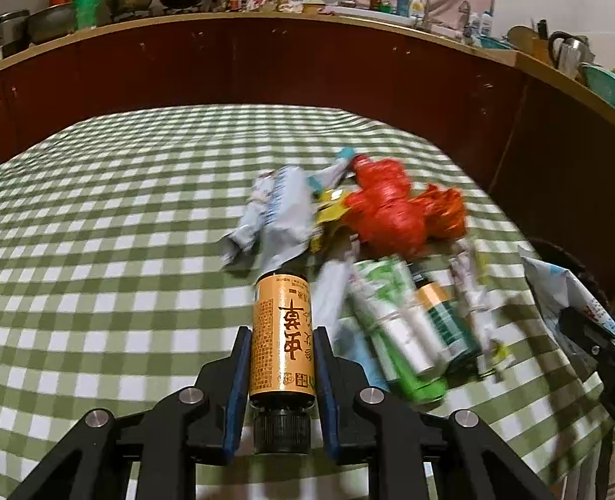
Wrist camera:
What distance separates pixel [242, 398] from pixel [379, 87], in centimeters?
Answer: ~179.7 centimetres.
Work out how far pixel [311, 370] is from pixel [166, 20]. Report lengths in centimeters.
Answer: ~168.3 centimetres.
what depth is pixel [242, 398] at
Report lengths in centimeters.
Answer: ~8.3 centimetres.
